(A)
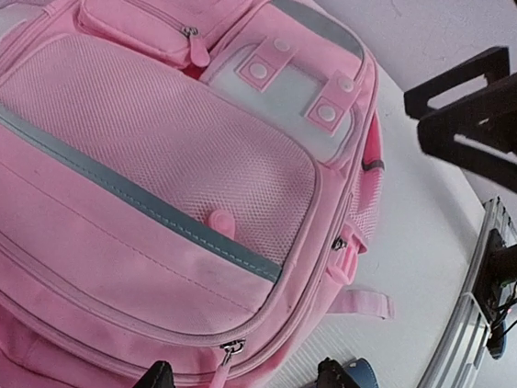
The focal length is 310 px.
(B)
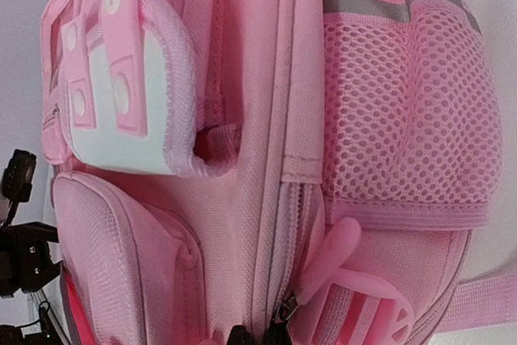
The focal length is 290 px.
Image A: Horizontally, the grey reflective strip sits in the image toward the left.
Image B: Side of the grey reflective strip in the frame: right.
